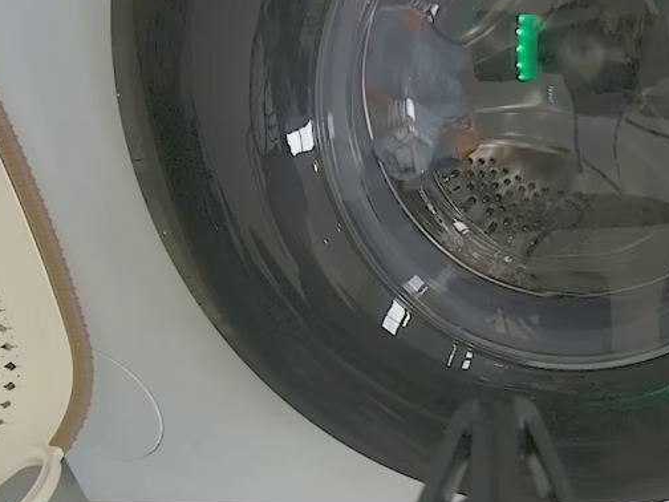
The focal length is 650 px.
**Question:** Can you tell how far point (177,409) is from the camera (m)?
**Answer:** 0.522 m

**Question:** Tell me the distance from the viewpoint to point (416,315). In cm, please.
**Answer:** 40.9 cm

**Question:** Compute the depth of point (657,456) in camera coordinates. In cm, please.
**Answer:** 34.8 cm

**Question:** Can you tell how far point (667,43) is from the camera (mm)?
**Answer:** 333 mm

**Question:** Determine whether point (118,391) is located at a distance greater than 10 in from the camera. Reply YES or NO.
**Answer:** YES

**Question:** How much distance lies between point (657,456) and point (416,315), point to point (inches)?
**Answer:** 6.8 in

